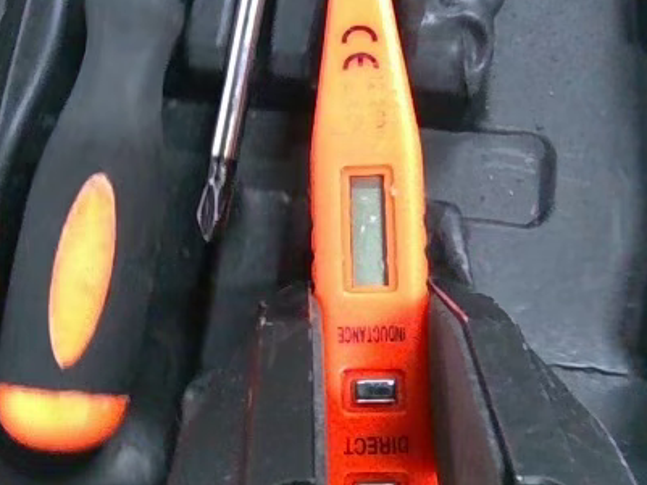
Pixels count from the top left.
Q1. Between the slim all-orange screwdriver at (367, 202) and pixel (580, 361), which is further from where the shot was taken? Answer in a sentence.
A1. Ranking pixel (580, 361) and the slim all-orange screwdriver at (367, 202) by depth, the farther comes out as pixel (580, 361).

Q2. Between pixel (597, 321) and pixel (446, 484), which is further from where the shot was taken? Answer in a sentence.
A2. Ranking pixel (446, 484) and pixel (597, 321) by depth, the farther comes out as pixel (597, 321).

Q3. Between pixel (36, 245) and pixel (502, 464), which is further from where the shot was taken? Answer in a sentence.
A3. Ranking pixel (502, 464) and pixel (36, 245) by depth, the farther comes out as pixel (36, 245).

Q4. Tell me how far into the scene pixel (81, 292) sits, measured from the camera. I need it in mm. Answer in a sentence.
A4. Seen from the camera, pixel (81, 292) lies at a depth of 102 mm.

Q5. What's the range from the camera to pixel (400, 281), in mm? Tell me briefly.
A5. Looking through the camera, pixel (400, 281) is about 86 mm away.

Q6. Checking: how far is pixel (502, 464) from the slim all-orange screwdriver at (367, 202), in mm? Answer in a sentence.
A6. Taking depth into account, pixel (502, 464) and the slim all-orange screwdriver at (367, 202) are 41 mm apart.

